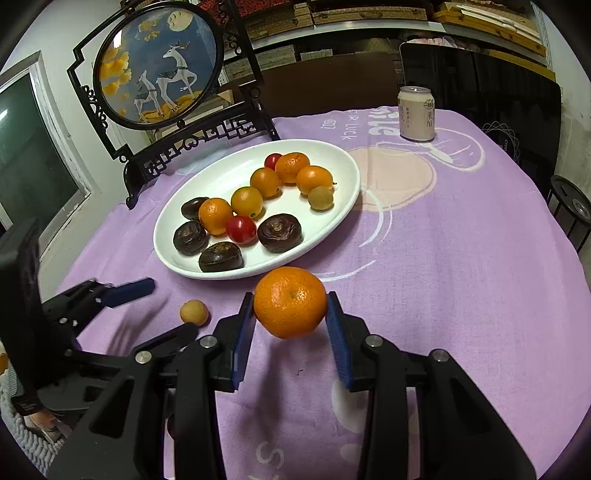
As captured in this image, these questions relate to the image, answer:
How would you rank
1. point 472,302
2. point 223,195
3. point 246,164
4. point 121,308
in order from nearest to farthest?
point 472,302 → point 121,308 → point 223,195 → point 246,164

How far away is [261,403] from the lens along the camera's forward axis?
0.125 meters

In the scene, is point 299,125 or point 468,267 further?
point 299,125

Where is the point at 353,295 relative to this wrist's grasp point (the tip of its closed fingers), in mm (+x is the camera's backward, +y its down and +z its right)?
(-38, 6, 46)

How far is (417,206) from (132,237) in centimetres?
41.4

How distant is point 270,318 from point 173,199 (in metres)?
0.267

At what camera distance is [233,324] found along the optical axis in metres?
0.090

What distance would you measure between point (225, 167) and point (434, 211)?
30.3 cm

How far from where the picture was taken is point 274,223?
8.18 inches

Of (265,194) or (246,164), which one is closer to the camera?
(265,194)

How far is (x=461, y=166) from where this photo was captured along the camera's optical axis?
0.233 metres

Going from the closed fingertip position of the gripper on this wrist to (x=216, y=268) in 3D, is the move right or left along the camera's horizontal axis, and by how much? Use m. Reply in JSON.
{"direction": "left", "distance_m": 0.065}

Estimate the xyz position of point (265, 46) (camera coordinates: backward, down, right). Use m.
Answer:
(-0.814, -0.968, -0.137)

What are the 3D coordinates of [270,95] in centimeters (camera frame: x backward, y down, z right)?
(-97.8, -74.0, -11.0)

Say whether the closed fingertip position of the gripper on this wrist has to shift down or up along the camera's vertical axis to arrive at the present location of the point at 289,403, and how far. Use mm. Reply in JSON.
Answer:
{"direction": "down", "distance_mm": 71}

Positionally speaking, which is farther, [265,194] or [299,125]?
[299,125]

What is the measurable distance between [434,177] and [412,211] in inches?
3.06

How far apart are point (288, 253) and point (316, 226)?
64mm

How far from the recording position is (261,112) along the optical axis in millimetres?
413

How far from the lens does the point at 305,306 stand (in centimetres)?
10.4

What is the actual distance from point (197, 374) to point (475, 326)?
0.169 m

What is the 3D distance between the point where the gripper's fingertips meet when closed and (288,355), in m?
0.049

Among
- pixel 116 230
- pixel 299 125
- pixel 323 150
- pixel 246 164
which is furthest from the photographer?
pixel 299 125

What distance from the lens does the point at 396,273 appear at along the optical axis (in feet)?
0.550

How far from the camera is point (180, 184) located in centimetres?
42.7

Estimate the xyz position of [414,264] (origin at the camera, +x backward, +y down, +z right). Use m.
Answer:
(-0.167, 0.019, 0.100)

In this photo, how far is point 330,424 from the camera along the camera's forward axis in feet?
0.347
